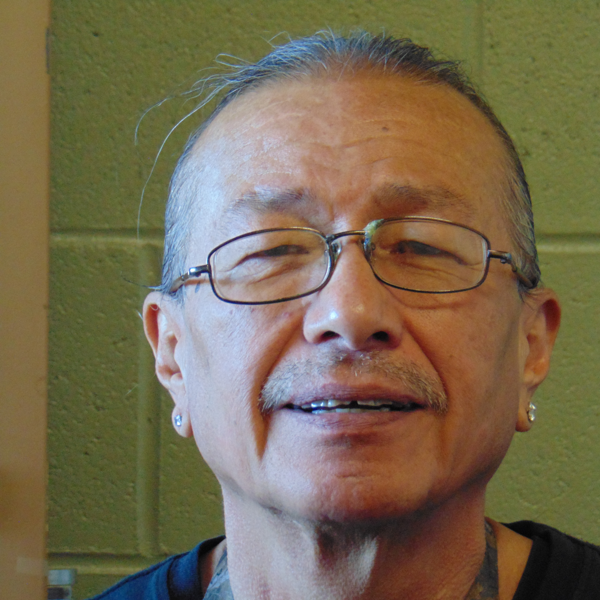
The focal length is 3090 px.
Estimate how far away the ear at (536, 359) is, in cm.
144.0
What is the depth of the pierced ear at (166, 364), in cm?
144.0
